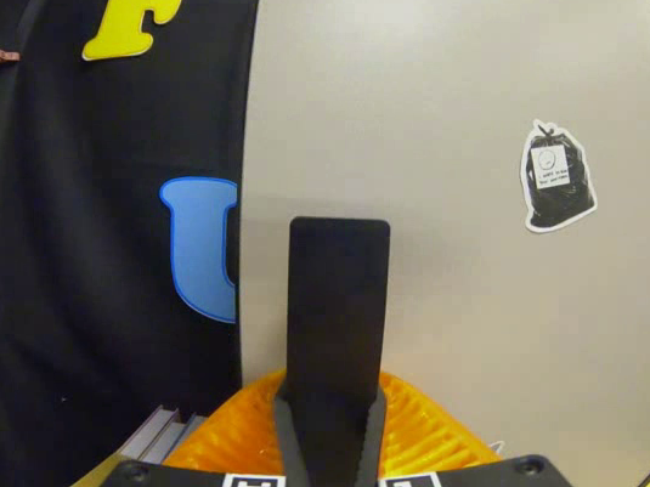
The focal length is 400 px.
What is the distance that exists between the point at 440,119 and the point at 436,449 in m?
0.134

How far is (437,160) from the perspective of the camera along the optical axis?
0.148m

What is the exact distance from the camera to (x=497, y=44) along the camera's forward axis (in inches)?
5.46

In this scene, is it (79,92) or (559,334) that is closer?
(559,334)

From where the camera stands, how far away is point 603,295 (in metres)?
0.159

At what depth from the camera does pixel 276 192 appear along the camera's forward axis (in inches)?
5.85

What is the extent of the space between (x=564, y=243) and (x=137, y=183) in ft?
2.149

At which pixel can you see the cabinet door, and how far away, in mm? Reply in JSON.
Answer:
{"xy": [484, 152], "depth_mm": 147}

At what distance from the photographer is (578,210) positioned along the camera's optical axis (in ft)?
0.497

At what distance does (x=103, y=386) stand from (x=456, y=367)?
734 mm

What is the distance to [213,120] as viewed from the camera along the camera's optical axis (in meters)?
0.613

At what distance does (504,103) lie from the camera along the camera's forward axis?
0.143 m

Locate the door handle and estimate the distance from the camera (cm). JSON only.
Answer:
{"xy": [338, 322], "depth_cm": 12.1}

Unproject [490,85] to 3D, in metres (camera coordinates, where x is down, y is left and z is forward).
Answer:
(-0.075, -0.071, 0.142)

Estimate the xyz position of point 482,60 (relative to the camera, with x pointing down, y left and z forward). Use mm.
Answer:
(-88, -69, 140)

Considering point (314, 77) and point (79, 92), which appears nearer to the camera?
point (314, 77)

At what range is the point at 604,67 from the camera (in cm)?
13.9

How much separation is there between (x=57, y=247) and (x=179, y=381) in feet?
1.213

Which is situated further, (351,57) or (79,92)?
(79,92)
